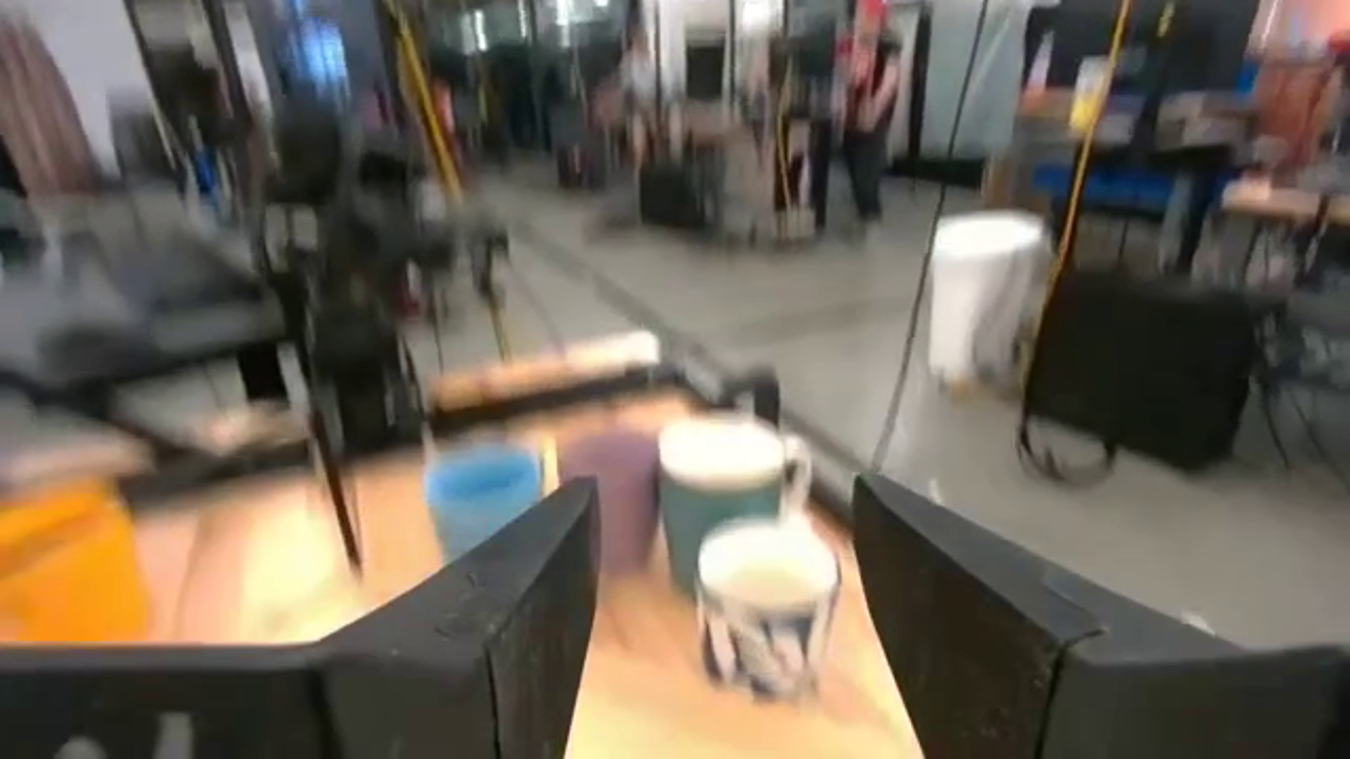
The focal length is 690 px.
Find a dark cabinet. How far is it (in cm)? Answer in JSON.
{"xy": [1150, 361], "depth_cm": 213.3}
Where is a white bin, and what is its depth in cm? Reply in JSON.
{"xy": [988, 296], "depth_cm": 268.0}
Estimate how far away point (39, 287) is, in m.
1.12
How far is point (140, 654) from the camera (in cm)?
3.5
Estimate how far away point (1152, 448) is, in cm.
218.0
